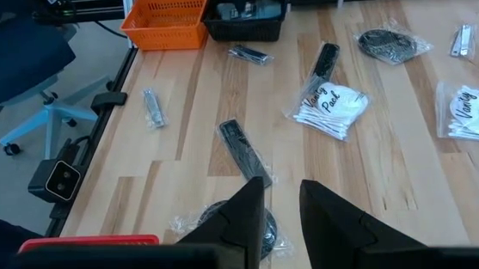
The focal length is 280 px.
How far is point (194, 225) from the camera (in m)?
0.349
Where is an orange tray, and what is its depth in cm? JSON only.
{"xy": [172, 15], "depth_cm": 58.6}
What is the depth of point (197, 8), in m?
0.567
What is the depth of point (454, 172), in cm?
35.2
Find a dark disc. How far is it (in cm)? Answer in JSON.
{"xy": [389, 45], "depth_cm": 48.0}
